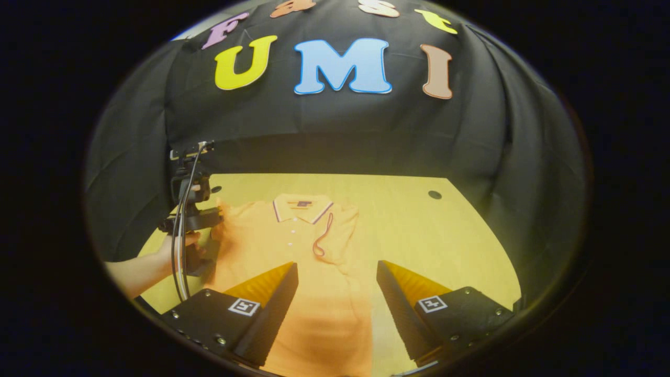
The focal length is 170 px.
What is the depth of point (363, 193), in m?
0.54
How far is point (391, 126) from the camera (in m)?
0.57
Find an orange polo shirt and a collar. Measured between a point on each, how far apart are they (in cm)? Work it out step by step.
Orange polo shirt: at (296, 229), depth ≈ 39.5 cm
Collar: at (287, 200), depth ≈ 48.4 cm
Difference in the image plane ≈ 9.0 cm
Depth difference = 48.4 − 39.5 = 8.9 cm
Straight-line distance = √(difference in the image plane² + depth difference²) = √(9.0² + 8.9²) = 12.7 cm
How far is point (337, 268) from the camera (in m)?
0.30
